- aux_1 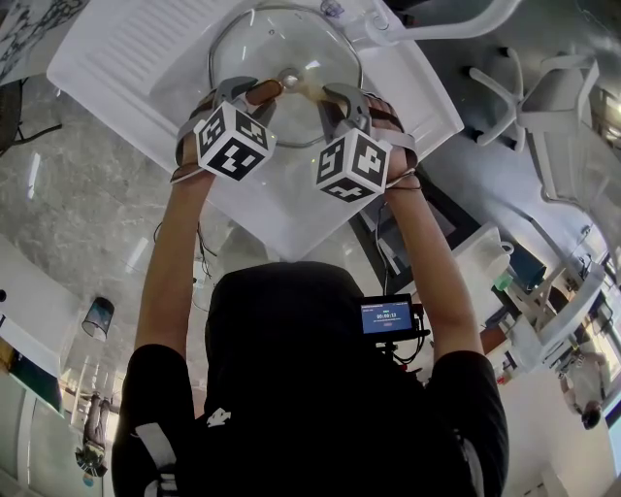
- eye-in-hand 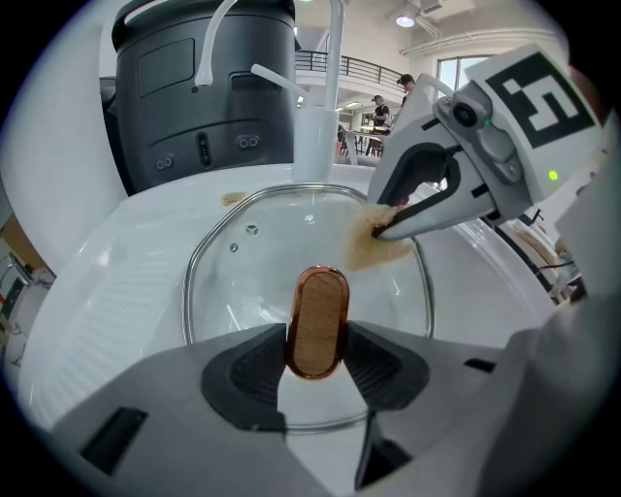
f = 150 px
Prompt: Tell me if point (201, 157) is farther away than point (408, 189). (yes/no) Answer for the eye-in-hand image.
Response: yes

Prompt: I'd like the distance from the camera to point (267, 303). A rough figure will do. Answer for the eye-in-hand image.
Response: 25 cm

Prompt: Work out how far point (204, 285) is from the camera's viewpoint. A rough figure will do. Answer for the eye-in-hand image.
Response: 20 cm

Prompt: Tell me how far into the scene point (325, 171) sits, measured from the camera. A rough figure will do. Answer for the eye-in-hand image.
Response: 18 cm

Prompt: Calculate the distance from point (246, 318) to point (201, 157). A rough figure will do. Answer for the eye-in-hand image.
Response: 41 cm

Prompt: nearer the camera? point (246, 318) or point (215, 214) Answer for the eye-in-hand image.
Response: point (215, 214)

